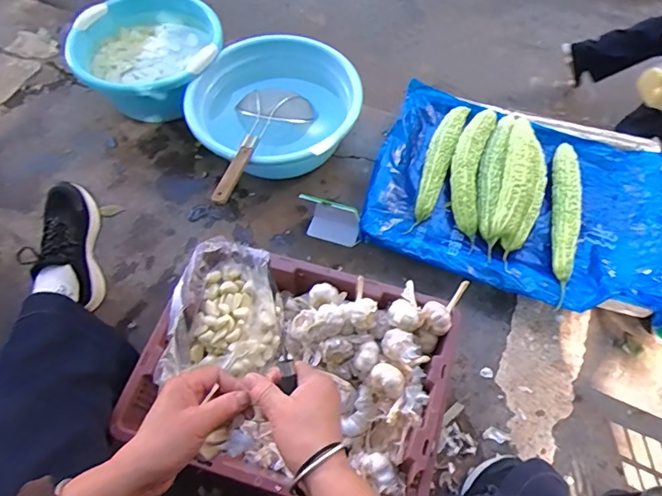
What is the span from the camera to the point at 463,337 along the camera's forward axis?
0.88m

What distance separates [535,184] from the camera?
37.85 inches

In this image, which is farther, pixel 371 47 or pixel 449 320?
pixel 371 47

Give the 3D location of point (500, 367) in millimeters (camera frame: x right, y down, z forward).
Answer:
(322, 227, 858)

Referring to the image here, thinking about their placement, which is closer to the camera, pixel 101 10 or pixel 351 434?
pixel 351 434

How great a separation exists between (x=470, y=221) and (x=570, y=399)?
385mm

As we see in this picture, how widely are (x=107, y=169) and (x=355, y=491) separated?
973mm

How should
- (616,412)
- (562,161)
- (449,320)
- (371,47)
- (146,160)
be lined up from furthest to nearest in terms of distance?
1. (371,47)
2. (146,160)
3. (562,161)
4. (616,412)
5. (449,320)

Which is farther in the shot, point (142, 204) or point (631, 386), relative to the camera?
point (142, 204)

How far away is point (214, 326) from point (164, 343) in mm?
81

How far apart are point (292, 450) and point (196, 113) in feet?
2.73

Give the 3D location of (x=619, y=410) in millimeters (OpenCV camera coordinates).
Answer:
(529, 298, 818)

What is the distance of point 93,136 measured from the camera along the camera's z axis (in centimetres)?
115.1

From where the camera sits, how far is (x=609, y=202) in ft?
3.21

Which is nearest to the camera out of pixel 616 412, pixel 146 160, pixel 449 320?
pixel 449 320

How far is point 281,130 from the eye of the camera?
3.427 ft

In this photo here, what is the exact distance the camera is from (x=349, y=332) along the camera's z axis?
75.2 centimetres

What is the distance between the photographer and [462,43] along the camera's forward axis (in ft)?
6.98

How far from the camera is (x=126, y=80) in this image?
42.24 inches

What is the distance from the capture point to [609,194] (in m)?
0.99

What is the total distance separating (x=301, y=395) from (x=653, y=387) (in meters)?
0.77

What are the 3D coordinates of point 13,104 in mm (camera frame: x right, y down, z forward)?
(-814, -369, 1236)

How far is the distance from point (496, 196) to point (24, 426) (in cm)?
86.8
